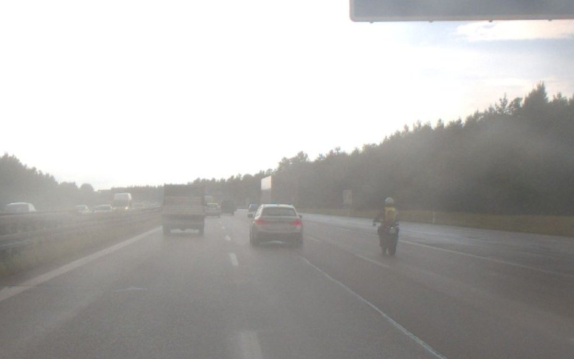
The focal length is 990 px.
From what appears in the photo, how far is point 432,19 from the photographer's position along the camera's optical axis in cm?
2270

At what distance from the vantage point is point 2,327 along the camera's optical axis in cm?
1196

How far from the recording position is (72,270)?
74.2 ft

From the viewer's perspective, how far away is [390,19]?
2264cm

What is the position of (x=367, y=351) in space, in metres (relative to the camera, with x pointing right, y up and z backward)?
(0.86, -1.78, -10.77)

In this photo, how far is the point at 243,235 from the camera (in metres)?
34.0

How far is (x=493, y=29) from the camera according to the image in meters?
23.1

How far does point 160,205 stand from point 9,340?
33.9 meters

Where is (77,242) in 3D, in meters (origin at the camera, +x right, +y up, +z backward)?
(-6.87, -1.98, -32.12)

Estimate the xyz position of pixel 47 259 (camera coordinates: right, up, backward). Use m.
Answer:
(-6.04, -1.92, -24.70)

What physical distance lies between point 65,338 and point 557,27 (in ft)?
51.1

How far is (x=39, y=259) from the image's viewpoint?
23555mm

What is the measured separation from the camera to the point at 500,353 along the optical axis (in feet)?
34.6

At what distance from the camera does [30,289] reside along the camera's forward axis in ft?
58.7
